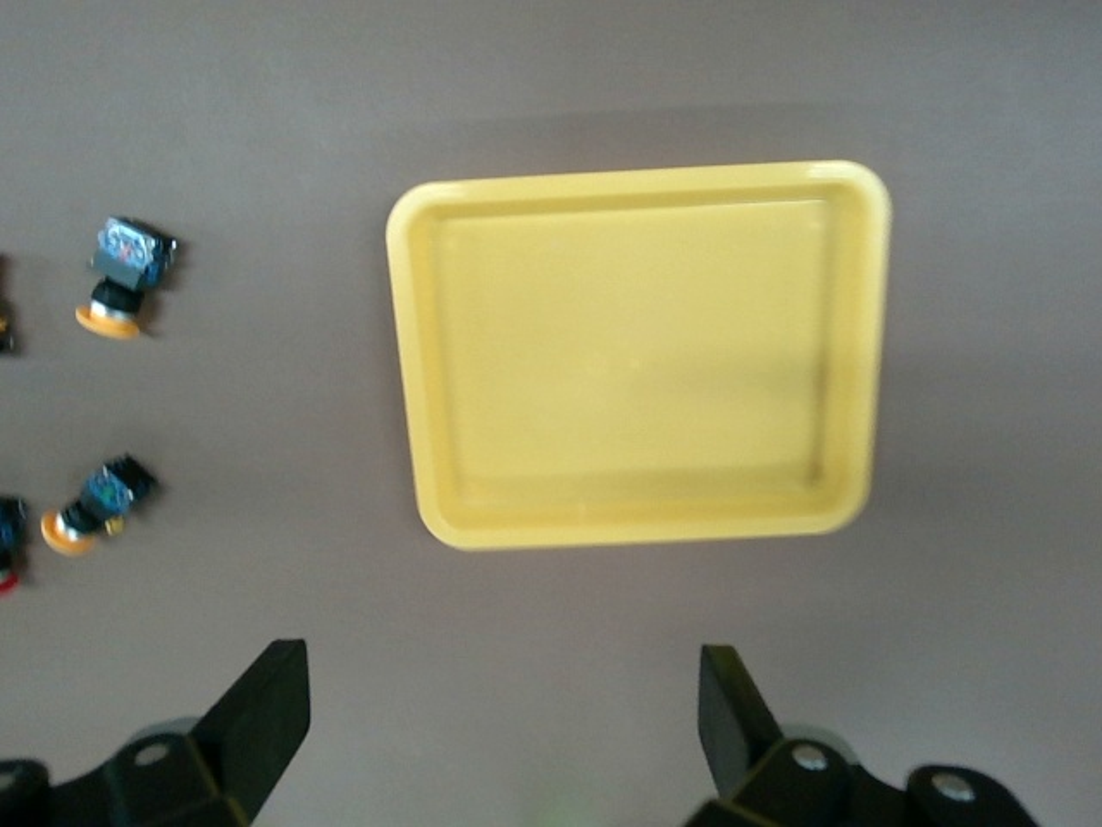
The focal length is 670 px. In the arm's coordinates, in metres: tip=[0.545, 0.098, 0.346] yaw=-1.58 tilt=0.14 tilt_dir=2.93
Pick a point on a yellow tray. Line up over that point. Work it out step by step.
Yellow tray: at (641, 352)
Going straight down, the gripper lands at: (548, 381)
Offset right in the picture ≈ 0.068 m
Offset up in the picture ≈ 0.022 m
Picture right, in the arm's axes = (cos(yaw), sin(yaw)) = (cos(-1.58), sin(-1.58)) = (-0.009, -1.000)
Picture up, in the arm's axes = (-sin(yaw), cos(yaw)) = (1.000, -0.009)
Move = offset right * picture right + offset up * picture up = 0.068 * (-0.009, -1.000) + 0.022 * (1.000, -0.009) = (0.021, -0.068) m
New position = tip + move = (0.545, 0.098) + (0.021, -0.068) = (0.566, 0.030) m
Length of the move = sqrt(0.021^2 + (-0.068)^2) = 0.071 m
Lined up already (within 0.02 m)? 0.071 >= 0.02, so no
